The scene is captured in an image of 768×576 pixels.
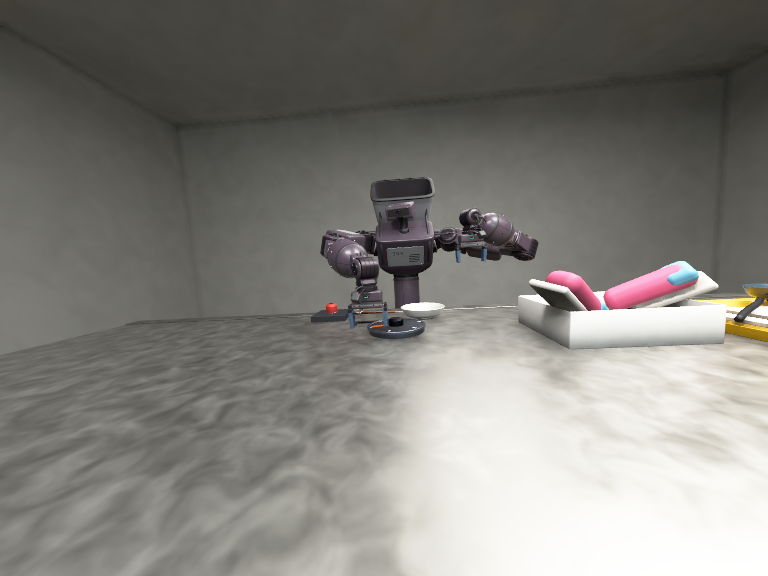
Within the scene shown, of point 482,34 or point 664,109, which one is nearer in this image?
point 482,34

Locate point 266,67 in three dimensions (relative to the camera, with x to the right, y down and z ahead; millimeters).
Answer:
(-1345, -2524, 3117)

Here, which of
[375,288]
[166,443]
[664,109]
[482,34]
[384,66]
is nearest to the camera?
[166,443]

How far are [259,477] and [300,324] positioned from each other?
80.0 cm

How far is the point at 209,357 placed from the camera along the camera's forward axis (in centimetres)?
74.0

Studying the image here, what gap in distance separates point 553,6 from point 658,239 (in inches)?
135.25

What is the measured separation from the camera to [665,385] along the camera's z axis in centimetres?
45.3

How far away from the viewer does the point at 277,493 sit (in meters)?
0.28

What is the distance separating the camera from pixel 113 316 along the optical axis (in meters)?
3.22

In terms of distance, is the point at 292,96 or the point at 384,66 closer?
the point at 384,66

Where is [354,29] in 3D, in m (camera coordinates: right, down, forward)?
(-0.290, -2.541, 2.677)

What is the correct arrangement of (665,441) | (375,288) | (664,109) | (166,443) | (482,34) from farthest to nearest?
(664,109)
(482,34)
(375,288)
(166,443)
(665,441)

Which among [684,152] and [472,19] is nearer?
[472,19]

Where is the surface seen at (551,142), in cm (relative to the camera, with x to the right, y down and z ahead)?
(243.4, -211.4, 395.7)

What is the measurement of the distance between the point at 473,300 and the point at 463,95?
2.98m

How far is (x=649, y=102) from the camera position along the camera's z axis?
3821 mm

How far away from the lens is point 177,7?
7.703ft

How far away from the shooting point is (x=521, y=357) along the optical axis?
0.61 metres

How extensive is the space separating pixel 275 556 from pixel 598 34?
4655mm

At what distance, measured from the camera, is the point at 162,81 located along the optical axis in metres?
3.24

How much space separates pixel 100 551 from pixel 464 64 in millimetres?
4365

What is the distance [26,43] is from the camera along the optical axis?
257.6 centimetres

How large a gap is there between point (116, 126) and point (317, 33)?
2.78 meters
